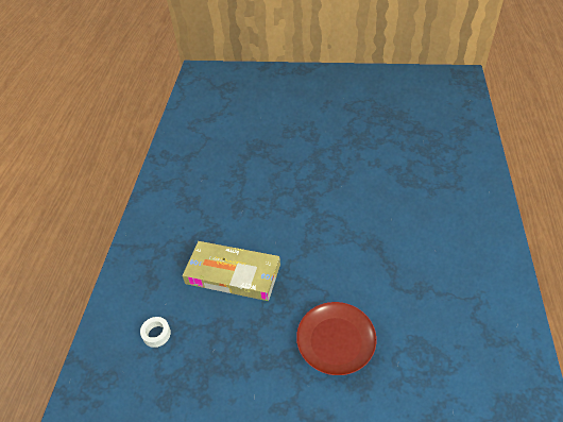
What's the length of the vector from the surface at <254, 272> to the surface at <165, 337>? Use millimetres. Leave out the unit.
197
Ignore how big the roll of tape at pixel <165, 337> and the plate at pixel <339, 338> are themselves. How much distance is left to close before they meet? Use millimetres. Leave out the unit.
229
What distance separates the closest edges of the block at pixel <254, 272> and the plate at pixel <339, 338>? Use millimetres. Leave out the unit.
78
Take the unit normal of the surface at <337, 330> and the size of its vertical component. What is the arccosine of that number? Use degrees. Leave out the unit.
0
